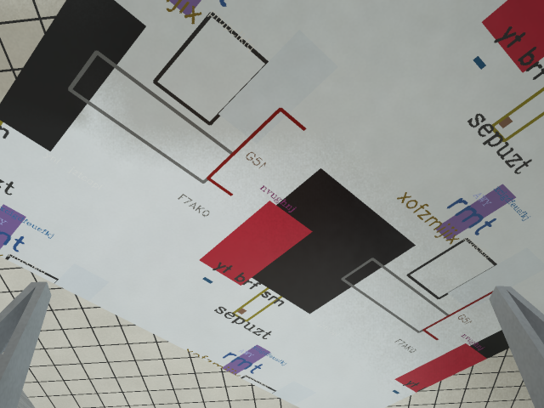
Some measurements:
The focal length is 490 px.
Estimate how far from the lens the surface at (149, 167) is.
a. 14.9 centimetres
b. 21.6 centimetres
c. 31.1 centimetres
a
Is the surface at (48, 93) or the surface at (522, 252) the nearer one?
a. the surface at (48, 93)
b. the surface at (522, 252)
a
How far into the scene is the surface at (262, 17), counting from the camera?
a. 4.7 centimetres
b. 12.3 centimetres
c. 7.6 centimetres
d. 2.9 centimetres
b
Which is more close to camera, the surface at (479, 41) or the surface at (3, 201)?
a. the surface at (479, 41)
b. the surface at (3, 201)
a
How far off is the surface at (483, 147) from whoever took this picture?
a. 27.4 centimetres
b. 15.0 centimetres
b
Using depth, how far is the surface at (483, 147) from the surface at (262, 17)?
a. 1.9 centimetres
b. 3.8 centimetres
c. 7.6 centimetres
d. 15.5 centimetres
c
